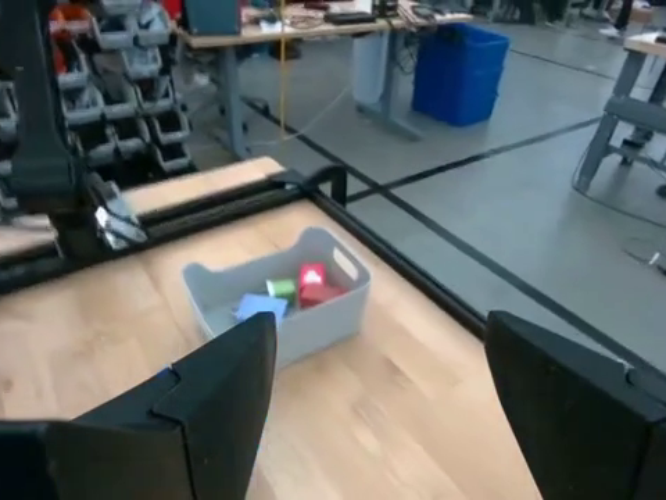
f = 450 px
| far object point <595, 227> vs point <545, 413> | point <595, 227> |
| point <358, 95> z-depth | 354 centimeters |
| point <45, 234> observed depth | 67 centimeters |
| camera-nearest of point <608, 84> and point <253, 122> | point <253, 122> |
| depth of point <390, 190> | 255 centimeters |
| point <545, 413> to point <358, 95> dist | 369 centimeters |
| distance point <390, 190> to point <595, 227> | 110 centimeters |
